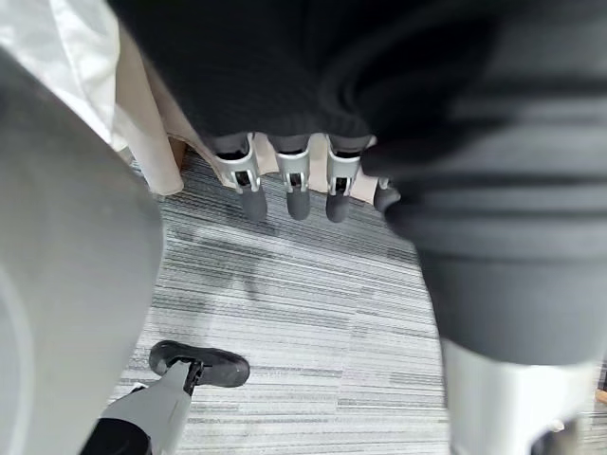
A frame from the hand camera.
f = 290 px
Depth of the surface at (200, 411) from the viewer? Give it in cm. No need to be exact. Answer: Around 54 cm.
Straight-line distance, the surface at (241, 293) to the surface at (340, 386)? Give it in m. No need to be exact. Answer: Best guess: 0.31 m.
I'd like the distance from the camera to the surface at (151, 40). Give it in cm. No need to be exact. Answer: It's 6 cm away.
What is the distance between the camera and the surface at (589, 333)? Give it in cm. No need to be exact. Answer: 6 cm.
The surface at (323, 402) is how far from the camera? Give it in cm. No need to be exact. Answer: 62 cm or so.
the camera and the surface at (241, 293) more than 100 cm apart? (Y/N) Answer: N
